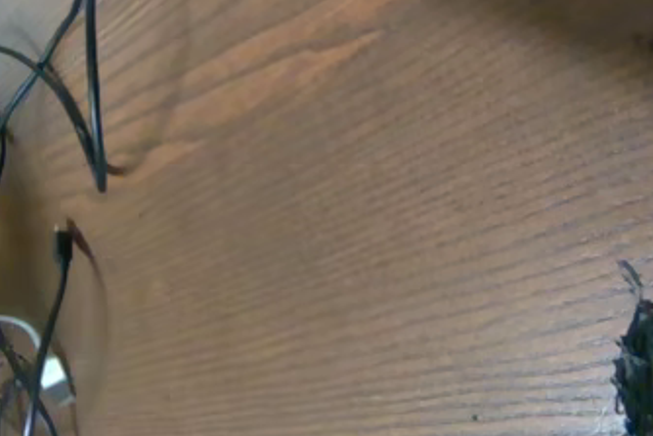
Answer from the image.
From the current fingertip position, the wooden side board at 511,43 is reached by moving 6.7 cm to the right, 1.6 cm up and 11.8 cm forward.
